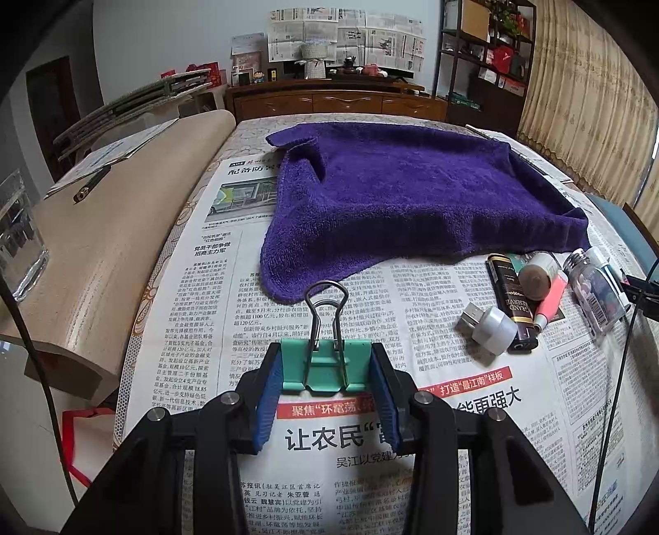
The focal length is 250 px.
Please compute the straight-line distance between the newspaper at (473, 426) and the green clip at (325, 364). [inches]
2.7 inches

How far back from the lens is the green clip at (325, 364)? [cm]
10.9 centimeters

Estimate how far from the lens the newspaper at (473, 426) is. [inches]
2.4 inches

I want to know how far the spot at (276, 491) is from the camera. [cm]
8.4 centimeters

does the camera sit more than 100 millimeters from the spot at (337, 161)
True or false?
true

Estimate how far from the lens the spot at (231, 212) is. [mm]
209 millimeters

